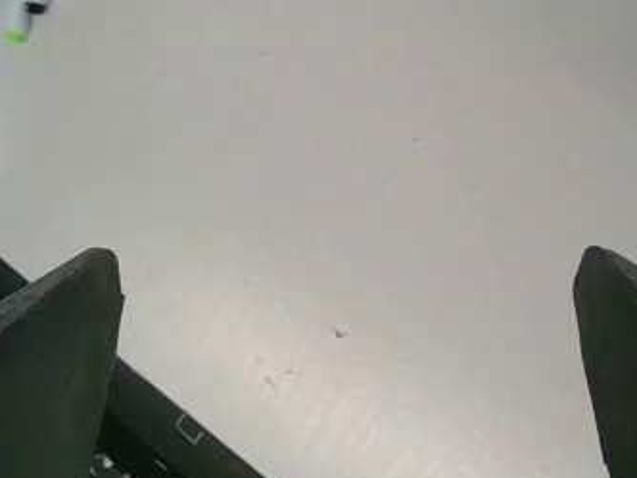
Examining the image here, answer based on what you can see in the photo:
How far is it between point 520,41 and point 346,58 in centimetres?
7.2

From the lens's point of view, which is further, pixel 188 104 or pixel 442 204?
pixel 188 104

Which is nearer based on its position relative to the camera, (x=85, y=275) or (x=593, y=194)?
(x=85, y=275)

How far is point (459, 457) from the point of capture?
316 mm

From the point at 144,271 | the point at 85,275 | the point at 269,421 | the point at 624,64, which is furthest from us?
the point at 144,271

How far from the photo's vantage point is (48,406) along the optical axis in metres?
0.117

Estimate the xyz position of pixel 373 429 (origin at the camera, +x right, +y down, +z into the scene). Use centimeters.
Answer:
(2.2, 7.4, 33.1)

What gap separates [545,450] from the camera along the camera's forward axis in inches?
11.92

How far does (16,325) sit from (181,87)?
276 millimetres

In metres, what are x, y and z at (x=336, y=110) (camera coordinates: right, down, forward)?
(0.008, -0.053, 0.338)

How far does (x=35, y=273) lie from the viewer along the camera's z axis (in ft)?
1.326

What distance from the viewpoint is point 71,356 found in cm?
12.6

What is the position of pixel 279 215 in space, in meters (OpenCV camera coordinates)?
(-0.016, -0.010, 0.349)

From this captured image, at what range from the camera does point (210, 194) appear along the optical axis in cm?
36.3

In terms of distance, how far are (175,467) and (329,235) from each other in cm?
12.4

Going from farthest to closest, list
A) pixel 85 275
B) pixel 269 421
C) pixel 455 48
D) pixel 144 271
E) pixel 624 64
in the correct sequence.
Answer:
pixel 144 271
pixel 269 421
pixel 455 48
pixel 624 64
pixel 85 275

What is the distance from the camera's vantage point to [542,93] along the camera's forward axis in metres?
0.303

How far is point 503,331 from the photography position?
1.014 feet

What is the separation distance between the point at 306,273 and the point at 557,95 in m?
0.123

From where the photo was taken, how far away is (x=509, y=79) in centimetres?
30.8

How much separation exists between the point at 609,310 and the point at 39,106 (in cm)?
33.8

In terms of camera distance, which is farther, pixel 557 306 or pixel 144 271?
pixel 144 271

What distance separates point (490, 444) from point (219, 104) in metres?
0.179
